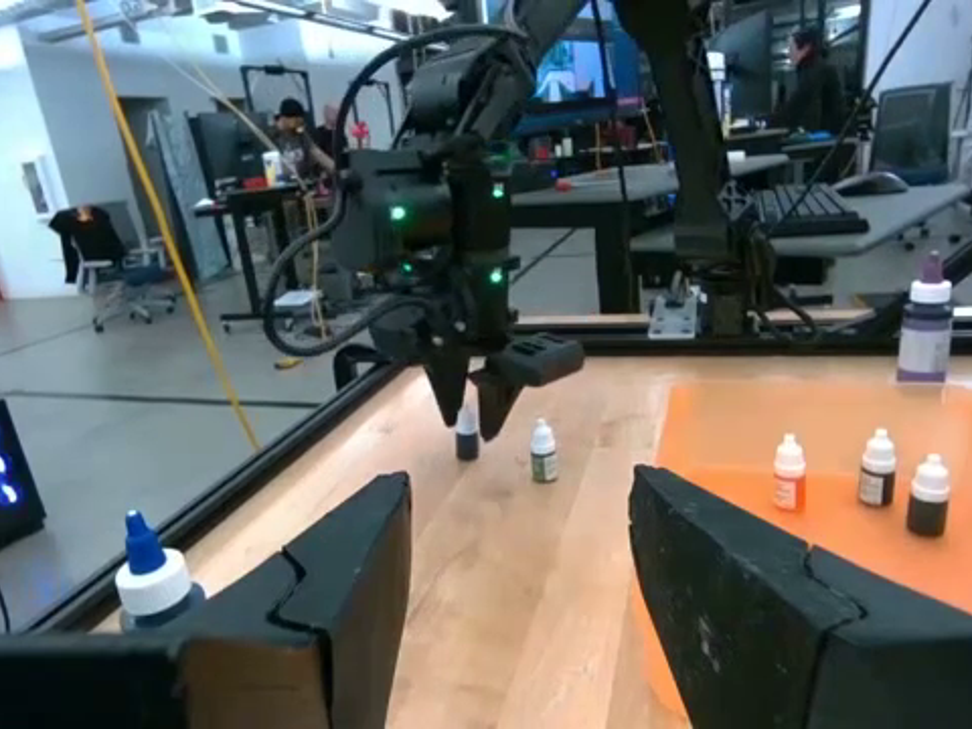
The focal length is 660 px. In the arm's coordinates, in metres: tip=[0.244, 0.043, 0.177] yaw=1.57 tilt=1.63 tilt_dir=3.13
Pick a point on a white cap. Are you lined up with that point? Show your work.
White cap: at (932, 474)
Where the gripper would land if it went straight down: below the image
Gap right in the image ≈ 0.248 m
Gap up in the image ≈ 0.236 m
Image right, in the arm's axes = (cos(yaw), sin(yaw)) = (cos(1.57), sin(1.57)) = (0.001, 1.000)
Image up, in the arm's axes = (-sin(yaw), cos(yaw)) = (-1.000, 0.001)
Move = gap right * image right + gap up * image up = 0.248 * (0.001, 1.000) + 0.236 * (-1.000, 0.001) = (-0.236, 0.248) m
Goal = tip + move = (0.244, 0.043) + (-0.236, 0.248) = (0.008, 0.291) m
Distance to move = sqrt((-0.236)^2 + 0.248^2) = 0.342 m
Lined up (within 0.02 m)? 0.342 >= 0.02, so no
